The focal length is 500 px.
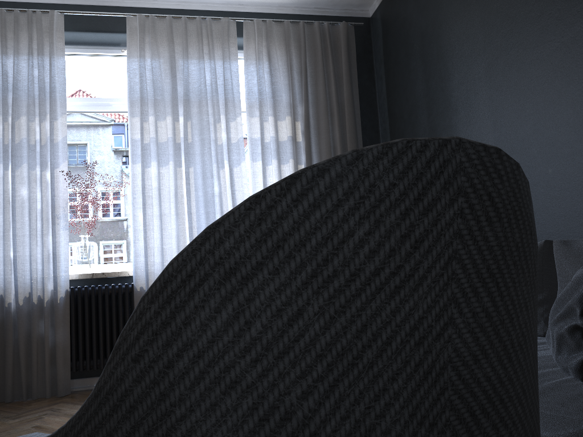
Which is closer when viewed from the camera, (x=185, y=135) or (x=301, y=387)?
(x=301, y=387)

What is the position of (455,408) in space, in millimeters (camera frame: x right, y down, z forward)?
(129, 143, 396)

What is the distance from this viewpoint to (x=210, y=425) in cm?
36

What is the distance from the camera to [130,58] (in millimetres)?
3829

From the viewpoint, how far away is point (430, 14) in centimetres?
341

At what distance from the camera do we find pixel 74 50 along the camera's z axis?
13.4 ft

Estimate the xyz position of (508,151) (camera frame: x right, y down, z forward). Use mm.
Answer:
(1144, -398, 2659)

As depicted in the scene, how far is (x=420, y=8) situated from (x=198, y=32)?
5.45ft

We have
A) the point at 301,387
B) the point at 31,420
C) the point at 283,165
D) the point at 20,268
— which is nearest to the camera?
the point at 301,387

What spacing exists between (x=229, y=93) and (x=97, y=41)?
122 centimetres

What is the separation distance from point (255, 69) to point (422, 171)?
386 cm

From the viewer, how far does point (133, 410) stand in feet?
1.23

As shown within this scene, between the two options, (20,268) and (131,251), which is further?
(131,251)

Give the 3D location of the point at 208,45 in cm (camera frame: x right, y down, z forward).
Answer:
(-65, -141, 395)

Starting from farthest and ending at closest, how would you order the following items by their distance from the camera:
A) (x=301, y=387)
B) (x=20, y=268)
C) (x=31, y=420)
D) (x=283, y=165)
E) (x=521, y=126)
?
(x=283, y=165)
(x=20, y=268)
(x=31, y=420)
(x=521, y=126)
(x=301, y=387)

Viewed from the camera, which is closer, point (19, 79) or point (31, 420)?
point (31, 420)

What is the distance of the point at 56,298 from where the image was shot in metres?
3.49

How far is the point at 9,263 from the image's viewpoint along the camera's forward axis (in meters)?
3.46

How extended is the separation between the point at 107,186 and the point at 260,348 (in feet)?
12.2

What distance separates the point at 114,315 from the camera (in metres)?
3.62

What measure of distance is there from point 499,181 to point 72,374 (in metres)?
3.86

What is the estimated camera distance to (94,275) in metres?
3.72

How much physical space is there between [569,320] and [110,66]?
394 centimetres
